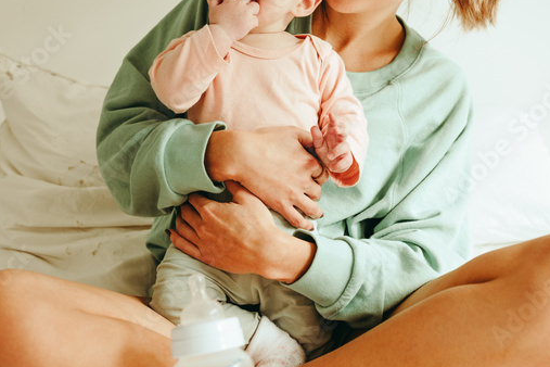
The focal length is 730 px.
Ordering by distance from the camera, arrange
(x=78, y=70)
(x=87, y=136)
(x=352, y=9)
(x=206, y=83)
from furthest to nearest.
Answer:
1. (x=78, y=70)
2. (x=87, y=136)
3. (x=352, y=9)
4. (x=206, y=83)

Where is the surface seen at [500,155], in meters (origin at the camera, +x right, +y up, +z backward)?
(0.57, 0.07, -1.89)

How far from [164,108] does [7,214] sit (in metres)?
0.52

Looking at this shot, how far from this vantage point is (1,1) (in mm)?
1977

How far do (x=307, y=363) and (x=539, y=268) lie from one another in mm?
325

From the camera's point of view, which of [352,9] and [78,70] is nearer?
[352,9]

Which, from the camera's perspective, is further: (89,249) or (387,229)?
(89,249)

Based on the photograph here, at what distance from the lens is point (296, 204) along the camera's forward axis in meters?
1.04

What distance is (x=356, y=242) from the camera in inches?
41.3

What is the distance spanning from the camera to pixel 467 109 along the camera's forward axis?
1264 millimetres

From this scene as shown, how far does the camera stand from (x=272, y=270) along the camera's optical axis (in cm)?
98

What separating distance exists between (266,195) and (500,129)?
1.12 metres

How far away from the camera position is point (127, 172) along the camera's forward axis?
112cm

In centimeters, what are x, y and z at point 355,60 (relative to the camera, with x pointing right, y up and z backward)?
(14, 22, -129)

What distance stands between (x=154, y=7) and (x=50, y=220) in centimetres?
83

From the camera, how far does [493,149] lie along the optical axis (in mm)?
1902

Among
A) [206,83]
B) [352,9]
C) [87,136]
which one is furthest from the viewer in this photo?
[87,136]

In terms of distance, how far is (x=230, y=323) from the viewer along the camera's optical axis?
0.77 metres

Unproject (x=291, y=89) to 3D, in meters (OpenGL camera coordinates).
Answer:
(0.02, 0.14, -1.06)

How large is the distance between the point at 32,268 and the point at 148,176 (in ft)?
1.62

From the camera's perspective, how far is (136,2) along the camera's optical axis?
2030 mm

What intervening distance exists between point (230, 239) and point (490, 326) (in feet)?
1.11

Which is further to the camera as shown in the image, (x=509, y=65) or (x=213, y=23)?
(x=509, y=65)
